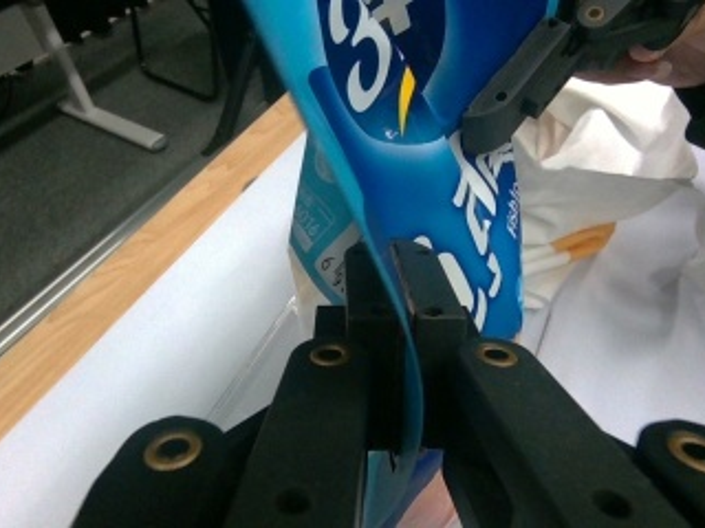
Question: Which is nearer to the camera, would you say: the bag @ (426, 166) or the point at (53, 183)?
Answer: the bag @ (426, 166)

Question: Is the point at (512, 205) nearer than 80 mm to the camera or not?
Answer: no

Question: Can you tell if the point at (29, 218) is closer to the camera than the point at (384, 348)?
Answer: no

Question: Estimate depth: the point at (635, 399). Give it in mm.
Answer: ~349 mm

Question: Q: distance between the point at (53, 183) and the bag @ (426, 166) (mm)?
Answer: ~1673 mm

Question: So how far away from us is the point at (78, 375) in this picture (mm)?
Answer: ~366 mm

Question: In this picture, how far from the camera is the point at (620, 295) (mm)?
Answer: ~407 mm

